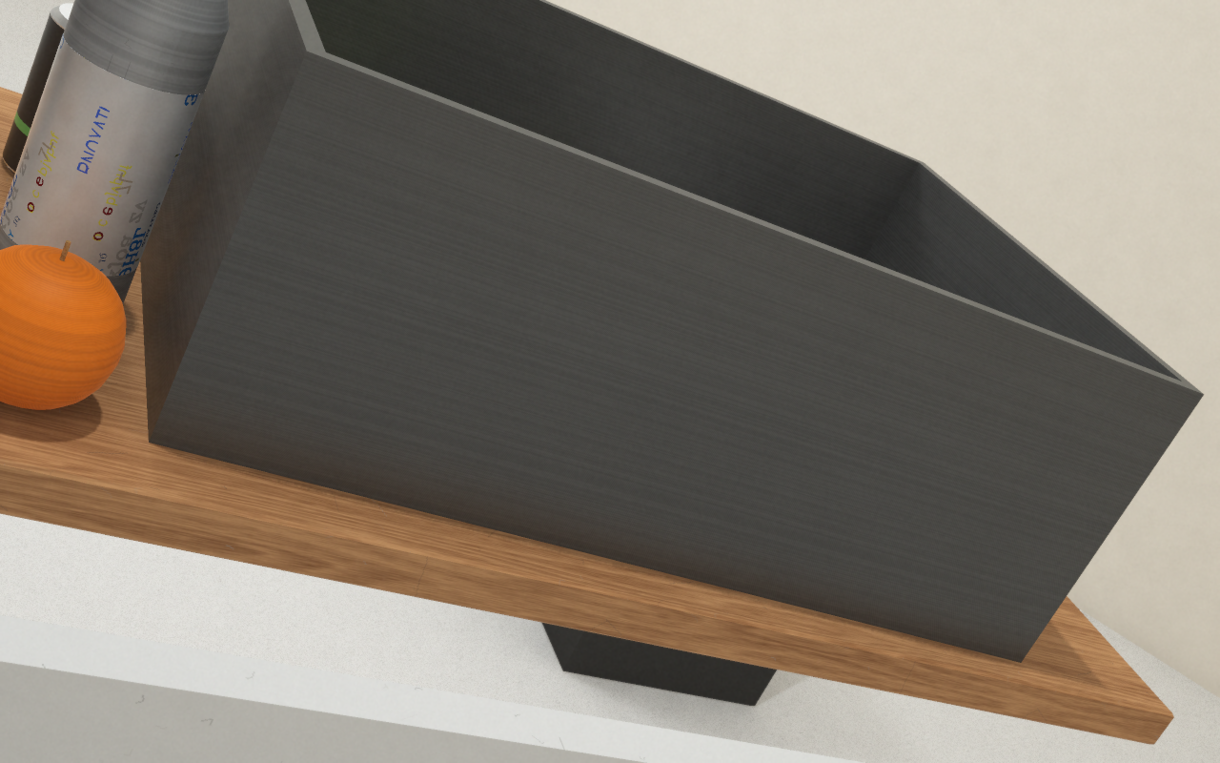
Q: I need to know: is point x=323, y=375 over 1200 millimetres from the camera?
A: No.
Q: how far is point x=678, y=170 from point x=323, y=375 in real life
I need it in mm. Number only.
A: 510
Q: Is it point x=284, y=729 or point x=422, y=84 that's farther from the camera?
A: point x=422, y=84
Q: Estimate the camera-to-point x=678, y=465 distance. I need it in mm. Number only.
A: 884
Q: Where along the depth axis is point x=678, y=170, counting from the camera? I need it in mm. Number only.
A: 1231
